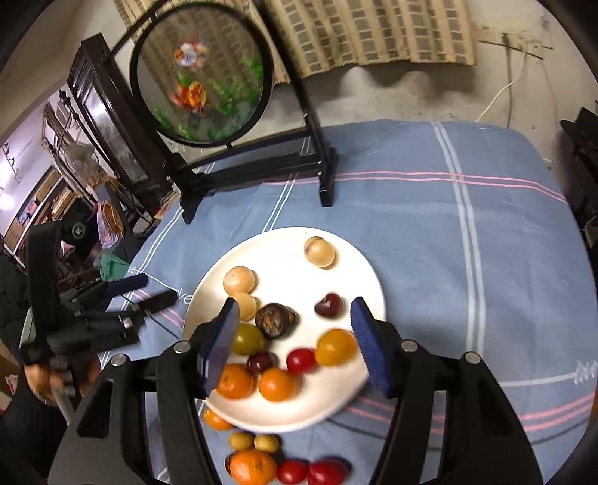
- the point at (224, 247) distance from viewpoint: 38.6 cm
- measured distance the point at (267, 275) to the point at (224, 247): 11.7 cm
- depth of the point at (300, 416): 17.2 cm
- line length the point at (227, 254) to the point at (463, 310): 31.8 cm
